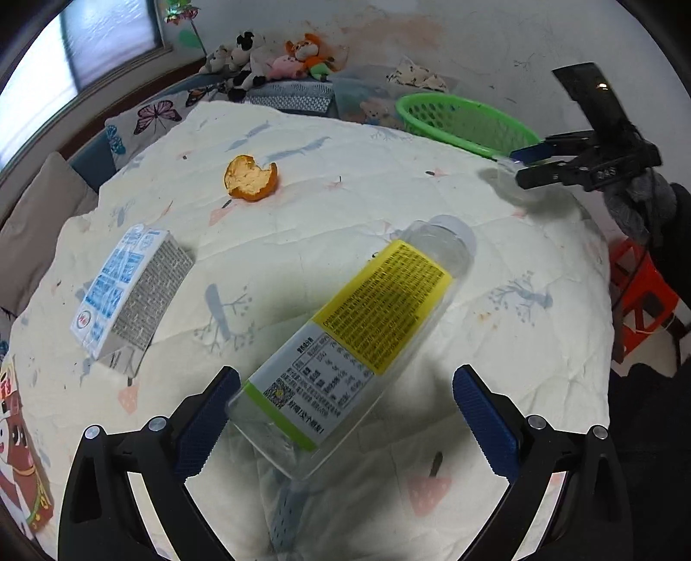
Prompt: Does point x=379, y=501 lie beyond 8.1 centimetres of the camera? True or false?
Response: true

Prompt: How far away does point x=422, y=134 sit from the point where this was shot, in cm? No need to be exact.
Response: 30 centimetres

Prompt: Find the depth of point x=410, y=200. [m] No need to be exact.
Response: 0.22 metres

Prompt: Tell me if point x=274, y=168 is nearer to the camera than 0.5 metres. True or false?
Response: true

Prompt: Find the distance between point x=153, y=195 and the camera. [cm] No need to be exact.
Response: 26 centimetres

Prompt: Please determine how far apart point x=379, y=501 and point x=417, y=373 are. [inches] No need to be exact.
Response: 3 inches

